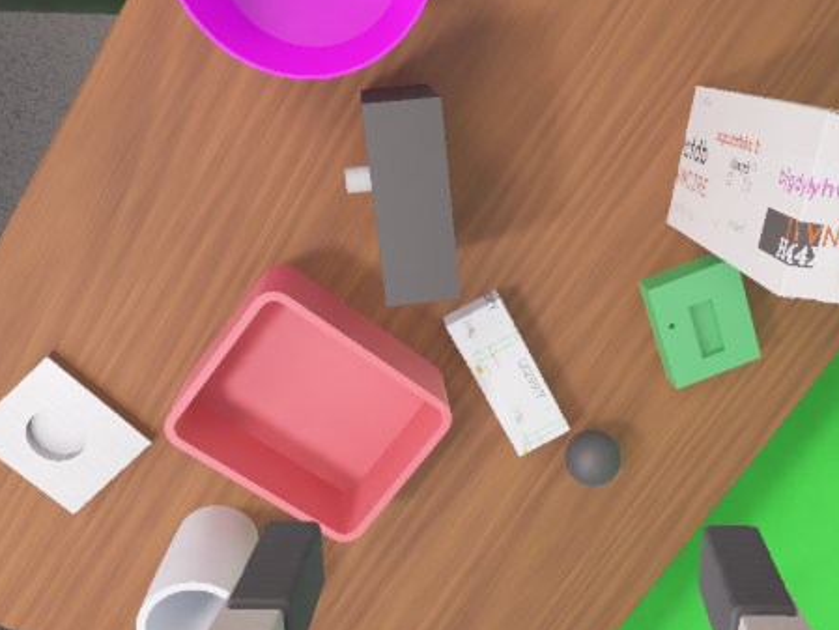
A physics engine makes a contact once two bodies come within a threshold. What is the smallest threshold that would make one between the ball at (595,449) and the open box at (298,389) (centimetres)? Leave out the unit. 9.4
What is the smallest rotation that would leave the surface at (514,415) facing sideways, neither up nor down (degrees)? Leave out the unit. 90
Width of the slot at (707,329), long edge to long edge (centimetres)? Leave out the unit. 1.6
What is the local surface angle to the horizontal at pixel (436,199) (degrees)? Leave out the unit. 0
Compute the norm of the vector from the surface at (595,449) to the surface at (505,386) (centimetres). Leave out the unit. 7.5
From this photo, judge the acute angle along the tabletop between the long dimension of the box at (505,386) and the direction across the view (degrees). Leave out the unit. 61
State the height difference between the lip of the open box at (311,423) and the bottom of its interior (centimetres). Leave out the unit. 5.8
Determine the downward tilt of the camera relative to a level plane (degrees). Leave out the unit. 72
